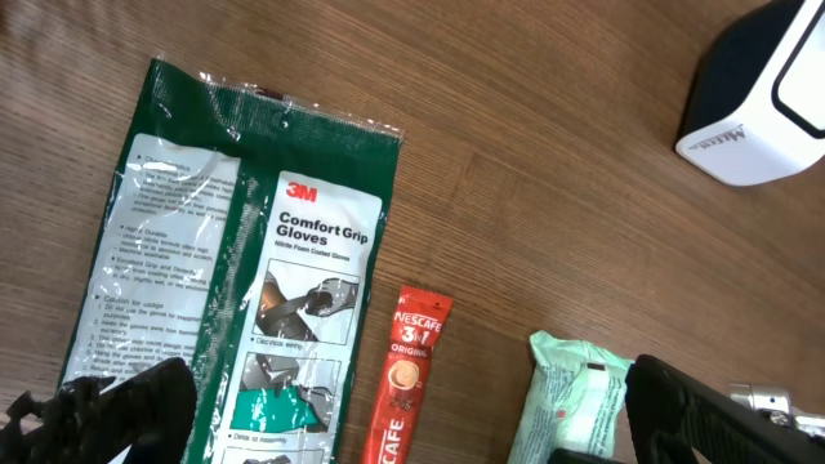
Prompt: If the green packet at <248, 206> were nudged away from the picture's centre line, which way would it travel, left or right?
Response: left

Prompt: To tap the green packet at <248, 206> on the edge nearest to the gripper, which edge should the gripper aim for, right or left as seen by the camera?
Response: right

